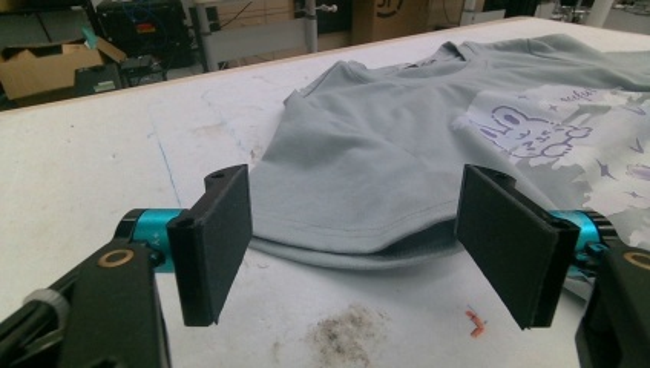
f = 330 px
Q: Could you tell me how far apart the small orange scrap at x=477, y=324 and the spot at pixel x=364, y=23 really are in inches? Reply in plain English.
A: Best guess: 100 inches.
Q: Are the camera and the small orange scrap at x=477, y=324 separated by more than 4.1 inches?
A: Yep.
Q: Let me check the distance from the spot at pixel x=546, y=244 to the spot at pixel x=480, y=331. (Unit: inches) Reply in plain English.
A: Roughly 3 inches.
